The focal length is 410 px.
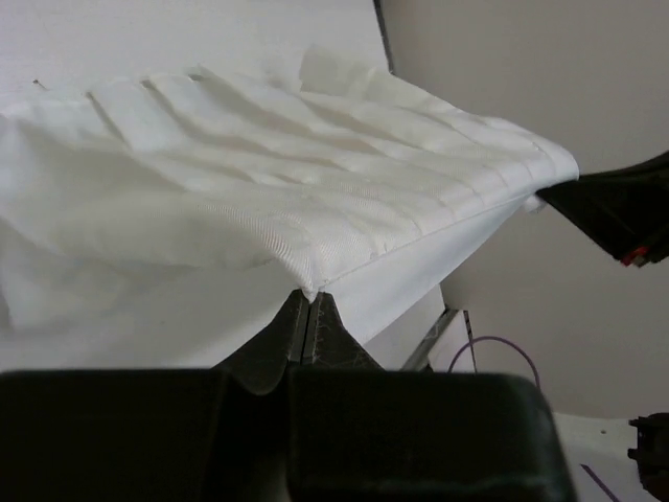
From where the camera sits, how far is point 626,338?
2.539ft

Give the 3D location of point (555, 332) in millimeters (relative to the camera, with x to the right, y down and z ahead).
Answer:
(480, 162, 854)

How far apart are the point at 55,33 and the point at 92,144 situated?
94 millimetres

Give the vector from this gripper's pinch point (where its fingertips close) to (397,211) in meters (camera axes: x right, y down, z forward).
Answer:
(0.044, -0.040, 0.073)

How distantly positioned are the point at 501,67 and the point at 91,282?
721 mm

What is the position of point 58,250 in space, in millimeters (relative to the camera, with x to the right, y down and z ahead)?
(-205, -3, 310)

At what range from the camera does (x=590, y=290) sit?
30.64 inches

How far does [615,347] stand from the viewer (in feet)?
2.599

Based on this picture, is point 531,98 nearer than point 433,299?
Yes

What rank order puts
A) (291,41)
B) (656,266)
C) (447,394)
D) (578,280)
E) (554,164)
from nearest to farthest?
(447,394), (554,164), (291,41), (656,266), (578,280)

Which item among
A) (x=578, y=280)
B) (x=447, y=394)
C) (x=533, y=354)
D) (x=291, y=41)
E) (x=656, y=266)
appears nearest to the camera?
(x=447, y=394)

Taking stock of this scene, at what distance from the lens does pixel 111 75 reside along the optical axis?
36.1 centimetres

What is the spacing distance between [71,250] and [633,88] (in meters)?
0.777

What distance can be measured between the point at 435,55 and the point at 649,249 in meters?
0.585

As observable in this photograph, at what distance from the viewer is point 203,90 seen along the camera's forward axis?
41.6 centimetres

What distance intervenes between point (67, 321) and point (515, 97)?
74.9 cm

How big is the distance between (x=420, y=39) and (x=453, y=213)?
0.665m

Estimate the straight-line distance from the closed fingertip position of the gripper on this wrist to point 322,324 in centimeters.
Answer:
4.2

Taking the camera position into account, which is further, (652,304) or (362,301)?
(652,304)

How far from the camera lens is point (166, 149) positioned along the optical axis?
363mm

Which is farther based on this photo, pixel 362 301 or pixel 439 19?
pixel 439 19

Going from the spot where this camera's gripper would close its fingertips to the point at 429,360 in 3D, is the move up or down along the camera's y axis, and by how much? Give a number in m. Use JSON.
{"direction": "down", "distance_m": 0.188}

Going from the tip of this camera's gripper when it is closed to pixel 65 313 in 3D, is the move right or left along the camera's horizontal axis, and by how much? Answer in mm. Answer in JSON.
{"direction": "left", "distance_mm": 206}

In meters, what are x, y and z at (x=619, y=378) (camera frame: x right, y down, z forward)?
(0.586, 0.246, 0.812)

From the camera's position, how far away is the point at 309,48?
57.2 cm

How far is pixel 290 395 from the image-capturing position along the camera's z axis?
0.132 feet

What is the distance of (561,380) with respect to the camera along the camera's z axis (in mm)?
888
